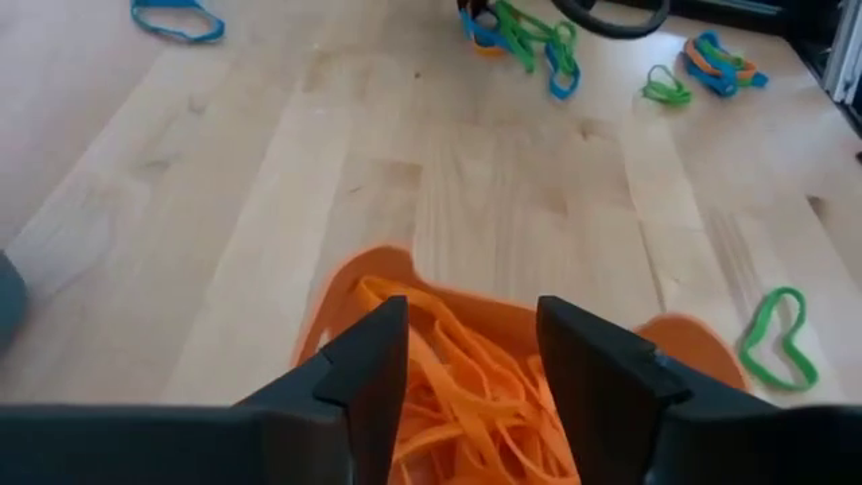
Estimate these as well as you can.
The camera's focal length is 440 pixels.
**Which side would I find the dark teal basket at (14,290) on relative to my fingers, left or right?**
left

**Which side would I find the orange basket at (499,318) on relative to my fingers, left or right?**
right

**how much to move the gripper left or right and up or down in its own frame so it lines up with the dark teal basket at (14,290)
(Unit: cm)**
18.2 to the left, then 2.2 down

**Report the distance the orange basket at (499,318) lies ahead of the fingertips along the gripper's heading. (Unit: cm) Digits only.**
6.9

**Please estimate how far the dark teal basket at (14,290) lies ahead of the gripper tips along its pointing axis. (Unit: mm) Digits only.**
63

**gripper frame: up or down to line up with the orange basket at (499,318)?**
down

